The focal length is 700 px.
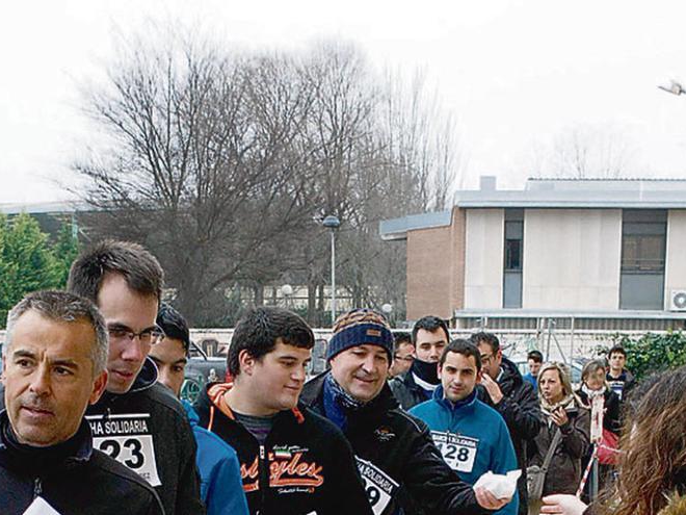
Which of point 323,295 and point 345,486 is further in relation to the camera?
point 323,295

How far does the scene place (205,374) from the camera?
16087mm

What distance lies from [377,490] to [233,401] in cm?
91

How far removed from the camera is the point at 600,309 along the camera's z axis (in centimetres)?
2906

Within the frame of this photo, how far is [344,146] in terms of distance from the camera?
39.2m

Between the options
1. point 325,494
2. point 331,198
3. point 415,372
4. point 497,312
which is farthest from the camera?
point 331,198

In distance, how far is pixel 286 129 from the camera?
117ft

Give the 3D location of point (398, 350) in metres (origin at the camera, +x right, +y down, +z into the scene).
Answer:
(0.50, 0.83, 6.33)

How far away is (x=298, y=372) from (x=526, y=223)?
26947 millimetres

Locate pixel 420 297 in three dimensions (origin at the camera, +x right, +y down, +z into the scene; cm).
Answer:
(372, 190, 3383)

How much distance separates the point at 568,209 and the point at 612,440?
22024 millimetres

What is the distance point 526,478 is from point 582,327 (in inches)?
957

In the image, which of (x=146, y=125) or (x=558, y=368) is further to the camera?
(x=146, y=125)

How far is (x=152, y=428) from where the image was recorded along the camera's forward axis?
2.20m

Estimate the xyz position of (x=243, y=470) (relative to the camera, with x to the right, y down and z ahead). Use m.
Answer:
(-0.39, 0.84, 2.73)

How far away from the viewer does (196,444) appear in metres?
2.33

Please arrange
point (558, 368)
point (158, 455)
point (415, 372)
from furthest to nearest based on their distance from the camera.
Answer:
point (558, 368) > point (415, 372) > point (158, 455)

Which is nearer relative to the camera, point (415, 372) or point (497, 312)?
point (415, 372)

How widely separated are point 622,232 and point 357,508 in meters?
28.4

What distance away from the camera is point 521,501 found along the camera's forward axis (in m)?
5.27

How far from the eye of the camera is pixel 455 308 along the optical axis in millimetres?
29716

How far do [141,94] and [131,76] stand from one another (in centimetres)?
92

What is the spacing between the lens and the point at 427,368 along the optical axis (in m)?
5.30
